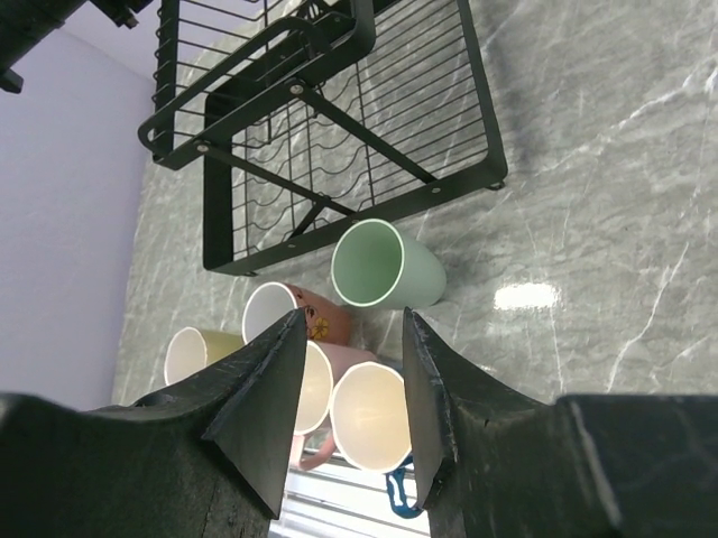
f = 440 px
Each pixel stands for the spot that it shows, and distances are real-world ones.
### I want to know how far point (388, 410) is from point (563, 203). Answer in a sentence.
The distance is about 24.0 cm.

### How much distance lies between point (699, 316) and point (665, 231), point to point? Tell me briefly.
Just about 7.0 cm.

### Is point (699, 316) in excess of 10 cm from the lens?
yep

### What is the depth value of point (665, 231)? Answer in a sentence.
I'd estimate 34.6 cm.

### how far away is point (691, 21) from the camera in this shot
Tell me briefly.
Close to 36.4 cm.

